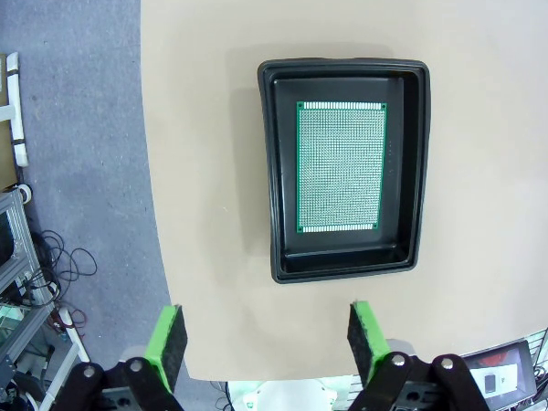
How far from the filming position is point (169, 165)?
28.1 centimetres

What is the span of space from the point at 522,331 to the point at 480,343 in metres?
0.093

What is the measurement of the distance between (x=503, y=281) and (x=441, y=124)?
23.8cm

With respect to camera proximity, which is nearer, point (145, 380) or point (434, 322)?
point (145, 380)

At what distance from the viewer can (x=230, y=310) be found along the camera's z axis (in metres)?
0.340

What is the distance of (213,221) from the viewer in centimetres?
30.2

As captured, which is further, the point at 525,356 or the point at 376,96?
the point at 525,356

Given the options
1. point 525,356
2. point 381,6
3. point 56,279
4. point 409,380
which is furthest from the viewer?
point 56,279

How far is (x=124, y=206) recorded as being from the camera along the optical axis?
3.989ft

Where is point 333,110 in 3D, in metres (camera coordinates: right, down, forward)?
(0.051, -0.081, 0.268)

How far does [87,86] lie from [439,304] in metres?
1.268

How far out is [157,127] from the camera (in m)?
0.269

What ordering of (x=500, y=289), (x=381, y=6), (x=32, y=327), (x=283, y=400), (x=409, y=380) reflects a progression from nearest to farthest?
1. (x=409, y=380)
2. (x=381, y=6)
3. (x=500, y=289)
4. (x=283, y=400)
5. (x=32, y=327)

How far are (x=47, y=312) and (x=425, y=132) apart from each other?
161.3 centimetres

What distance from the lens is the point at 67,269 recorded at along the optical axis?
1316 millimetres

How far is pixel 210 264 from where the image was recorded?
31.9cm

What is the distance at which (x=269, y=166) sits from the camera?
9.89 inches

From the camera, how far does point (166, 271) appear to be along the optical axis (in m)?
0.320

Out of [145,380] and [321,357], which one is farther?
[321,357]

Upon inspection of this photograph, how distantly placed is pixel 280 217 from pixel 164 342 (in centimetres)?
18.1

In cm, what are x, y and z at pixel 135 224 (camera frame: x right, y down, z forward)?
(-55.8, 7.4, 124.3)

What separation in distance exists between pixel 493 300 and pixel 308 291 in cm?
26.4

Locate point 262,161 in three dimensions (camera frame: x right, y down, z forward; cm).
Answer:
(-1.0, -3.9, 28.5)
